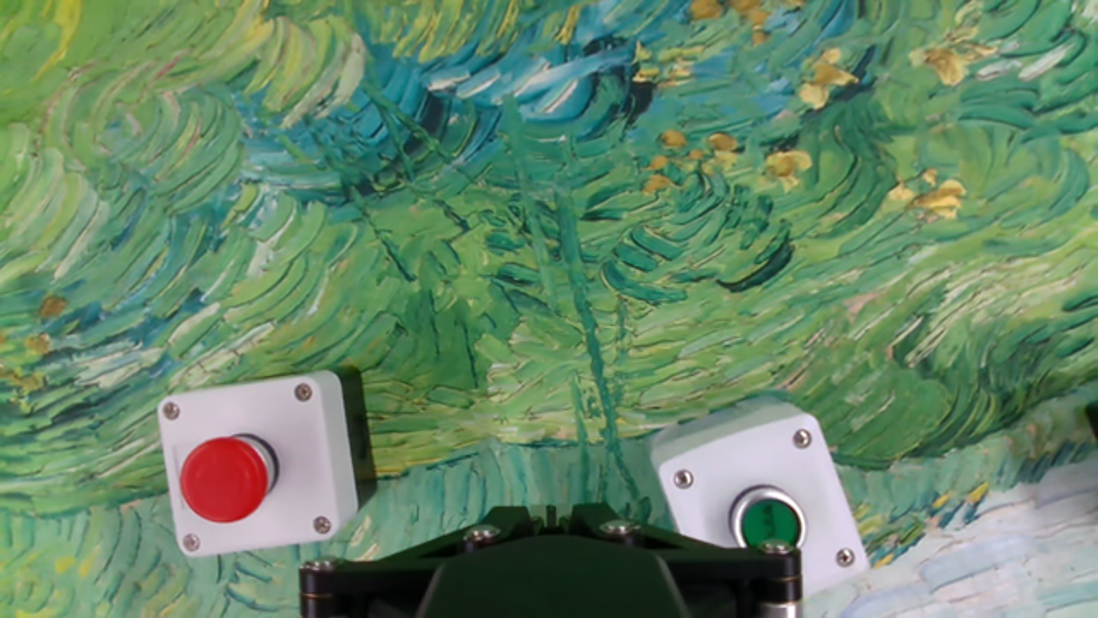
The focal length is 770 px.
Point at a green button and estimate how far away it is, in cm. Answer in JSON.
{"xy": [772, 522], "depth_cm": 31.8}
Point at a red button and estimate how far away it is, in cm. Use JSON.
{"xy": [227, 478], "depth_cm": 31.6}
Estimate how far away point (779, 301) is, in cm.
40.0
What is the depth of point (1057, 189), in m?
0.394
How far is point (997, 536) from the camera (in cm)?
39.9
